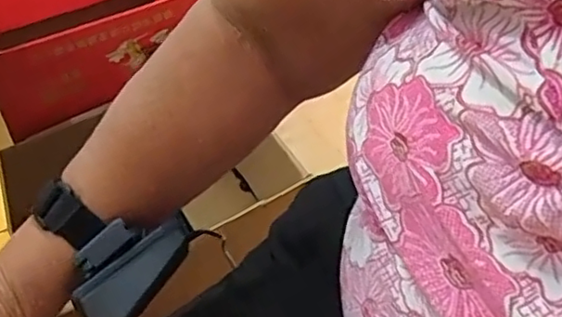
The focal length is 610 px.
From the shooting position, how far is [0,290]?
1.042 feet

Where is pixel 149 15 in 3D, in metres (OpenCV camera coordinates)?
(-0.191, -0.208, 0.853)

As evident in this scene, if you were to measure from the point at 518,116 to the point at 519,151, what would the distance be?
0.040 feet

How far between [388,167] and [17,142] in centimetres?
74.0

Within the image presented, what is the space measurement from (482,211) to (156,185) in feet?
0.595

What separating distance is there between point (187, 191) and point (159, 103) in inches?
2.27

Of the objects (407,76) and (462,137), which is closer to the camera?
(462,137)

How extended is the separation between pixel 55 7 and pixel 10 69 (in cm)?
35.7

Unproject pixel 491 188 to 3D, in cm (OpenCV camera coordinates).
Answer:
(6.8, 0.9, 21.6)

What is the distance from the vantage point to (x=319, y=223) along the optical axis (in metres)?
0.436

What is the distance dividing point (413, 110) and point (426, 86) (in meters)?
0.011

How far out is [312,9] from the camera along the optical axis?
0.297 m

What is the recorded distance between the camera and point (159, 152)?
1.107ft

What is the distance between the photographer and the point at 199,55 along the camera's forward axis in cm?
33.6

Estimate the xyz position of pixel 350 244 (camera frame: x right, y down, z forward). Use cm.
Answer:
(3.8, 4.8, 37.5)

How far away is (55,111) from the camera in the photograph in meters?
0.873

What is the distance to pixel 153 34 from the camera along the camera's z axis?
0.892 metres

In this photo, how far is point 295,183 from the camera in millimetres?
817

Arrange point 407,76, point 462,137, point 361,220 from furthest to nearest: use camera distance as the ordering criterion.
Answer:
point 361,220 → point 407,76 → point 462,137

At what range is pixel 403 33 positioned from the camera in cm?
27.3

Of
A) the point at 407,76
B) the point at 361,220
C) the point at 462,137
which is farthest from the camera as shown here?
the point at 361,220
